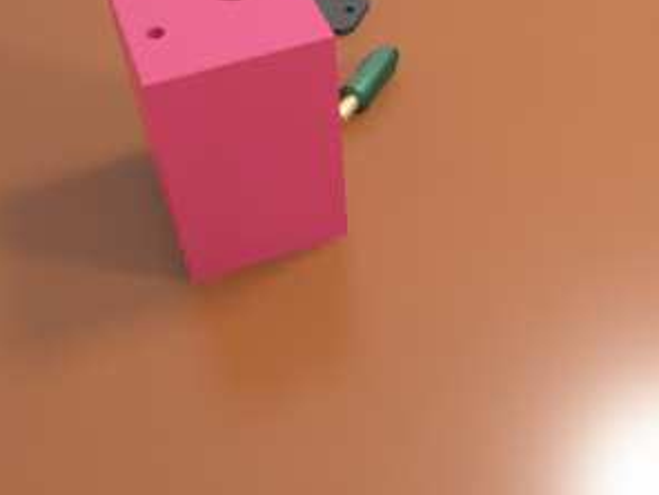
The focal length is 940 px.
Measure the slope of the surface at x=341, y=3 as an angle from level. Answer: approximately 1°
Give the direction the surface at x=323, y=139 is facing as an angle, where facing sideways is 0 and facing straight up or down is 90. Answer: approximately 0°
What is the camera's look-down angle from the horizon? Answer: approximately 50°
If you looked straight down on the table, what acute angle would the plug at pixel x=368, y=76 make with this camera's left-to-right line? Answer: approximately 61°
